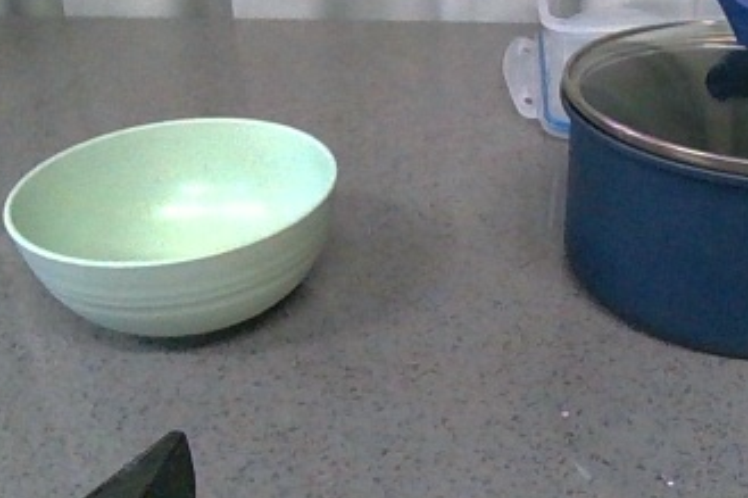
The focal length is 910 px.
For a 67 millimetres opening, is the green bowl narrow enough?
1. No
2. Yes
1
